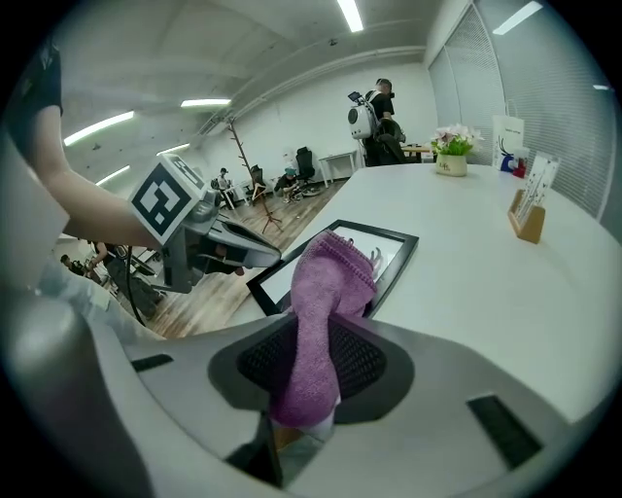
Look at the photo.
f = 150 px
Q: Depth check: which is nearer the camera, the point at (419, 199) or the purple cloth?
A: the purple cloth
